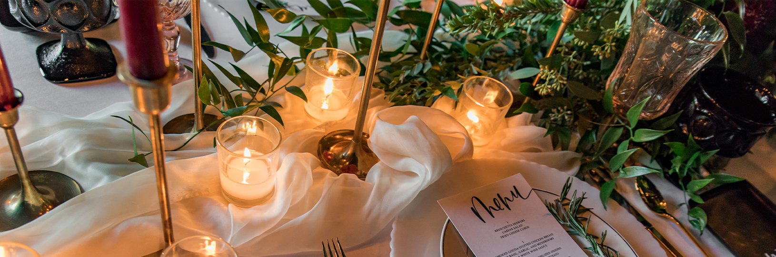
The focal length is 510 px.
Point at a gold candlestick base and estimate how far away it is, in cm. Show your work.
Pixel: (346, 153)
Opposite edges: (318, 143), (374, 164)
Size in pixels = √((374 - 318)² + (164 - 143)²) = 60 px
Physical size ≈ 6.4 cm
Depth = focal length · physical size / size in pixels = 510 · 6.4 / 60 = 54.4 cm
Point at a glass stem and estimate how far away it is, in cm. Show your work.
Pixel: (172, 40)
Opposite edges: (169, 21), (175, 65)
Size in pixels = √((175 - 169)² + (65 - 21)²) = 44 px
Physical size ≈ 5.0 cm
Depth = focal length · physical size / size in pixels = 510 · 5.0 / 44 = 58.0 cm
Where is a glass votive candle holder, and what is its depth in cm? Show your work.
Pixel: (247, 159)
Opposite edges: (247, 115), (247, 206)
Size in pixels = 206 - 115 = 91 px
Physical size ≈ 8.3 cm
Depth = focal length · physical size / size in pixels = 510 · 8.3 / 91 = 46.5 cm
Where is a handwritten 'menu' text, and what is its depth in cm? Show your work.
Pixel: (497, 202)
Opposite edges: (472, 211), (532, 191)
Size in pixels = √((532 - 472)² + (211 - 191)²) = 63 px
Physical size ≈ 6.2 cm
Depth = focal length · physical size / size in pixels = 510 · 6.2 / 63 = 50.2 cm
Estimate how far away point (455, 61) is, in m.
0.694
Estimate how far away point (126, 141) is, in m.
0.499
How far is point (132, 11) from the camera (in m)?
0.253
